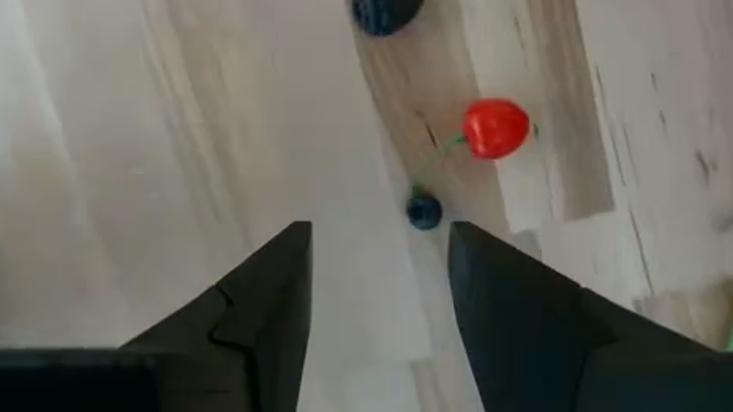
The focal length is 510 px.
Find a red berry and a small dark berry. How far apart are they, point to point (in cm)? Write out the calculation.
Red berry: at (495, 128), depth ≈ 19.2 cm
Small dark berry: at (424, 212), depth ≈ 20.8 cm
Offset in the image plane ≈ 4.1 cm
Depth offset = 20.8 − 19.2 = 1.6 cm
Distance = √(offset in the image plane² + depth offset²) = √(4.1² + 1.6²) = 4.4 cm
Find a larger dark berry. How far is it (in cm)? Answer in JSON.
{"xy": [387, 3], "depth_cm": 18.8}
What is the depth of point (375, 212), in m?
0.219
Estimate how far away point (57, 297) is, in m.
0.240
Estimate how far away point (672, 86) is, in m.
0.204
